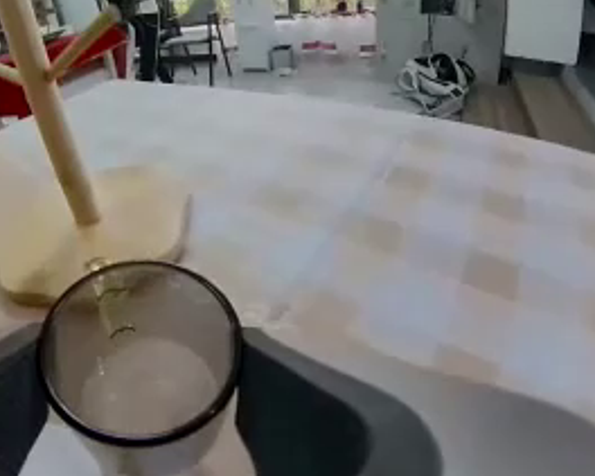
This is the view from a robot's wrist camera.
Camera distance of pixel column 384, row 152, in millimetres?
~302 millimetres
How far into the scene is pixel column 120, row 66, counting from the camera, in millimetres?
~1490 millimetres
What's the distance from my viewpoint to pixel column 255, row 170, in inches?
~11.1 inches
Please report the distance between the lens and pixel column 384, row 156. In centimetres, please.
~29.5 centimetres
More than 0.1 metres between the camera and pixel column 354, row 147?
yep
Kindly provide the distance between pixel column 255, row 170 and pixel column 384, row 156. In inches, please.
~4.2 inches
